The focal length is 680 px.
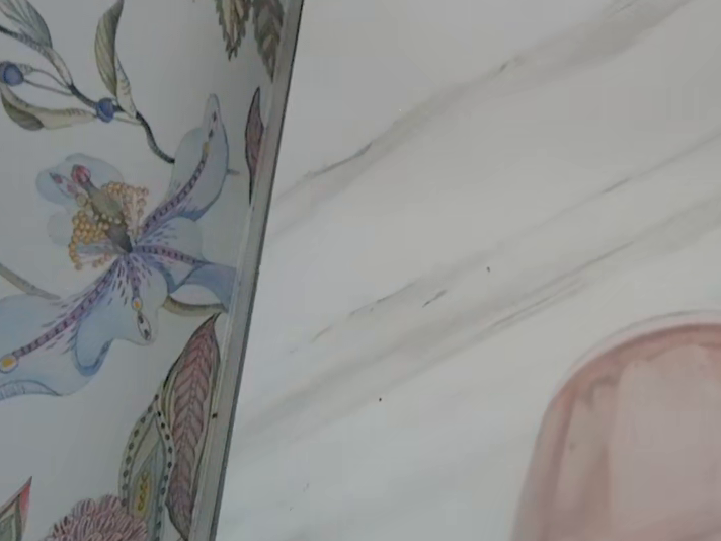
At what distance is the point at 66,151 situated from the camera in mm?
414

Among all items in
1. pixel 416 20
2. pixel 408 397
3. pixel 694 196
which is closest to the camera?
pixel 694 196

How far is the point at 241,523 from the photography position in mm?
414

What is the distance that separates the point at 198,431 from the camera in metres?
0.50

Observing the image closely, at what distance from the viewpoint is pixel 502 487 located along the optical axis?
13.66 inches

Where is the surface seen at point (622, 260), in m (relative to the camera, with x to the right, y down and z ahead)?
(0.140, -0.005, 0.345)

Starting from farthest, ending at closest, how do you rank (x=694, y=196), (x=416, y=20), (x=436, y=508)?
1. (x=416, y=20)
2. (x=436, y=508)
3. (x=694, y=196)

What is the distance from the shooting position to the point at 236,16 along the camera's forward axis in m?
0.53

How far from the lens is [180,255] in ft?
1.59

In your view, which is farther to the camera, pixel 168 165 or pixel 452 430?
pixel 168 165

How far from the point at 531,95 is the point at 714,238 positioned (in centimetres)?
13.6

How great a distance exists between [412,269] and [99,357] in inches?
7.27

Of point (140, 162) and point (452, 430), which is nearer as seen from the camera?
point (452, 430)

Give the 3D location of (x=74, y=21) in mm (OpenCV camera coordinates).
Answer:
(-154, -132, 415)

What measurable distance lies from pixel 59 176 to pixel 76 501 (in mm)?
167

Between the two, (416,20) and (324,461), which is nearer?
(324,461)

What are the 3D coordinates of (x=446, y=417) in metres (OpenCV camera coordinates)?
(0.049, 0.073, 0.371)

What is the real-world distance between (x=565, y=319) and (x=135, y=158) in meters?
0.28

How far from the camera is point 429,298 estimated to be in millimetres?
394

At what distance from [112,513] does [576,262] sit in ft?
0.98

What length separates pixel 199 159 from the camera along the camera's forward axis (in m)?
0.50

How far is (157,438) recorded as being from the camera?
0.47 m

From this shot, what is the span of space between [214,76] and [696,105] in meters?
0.33
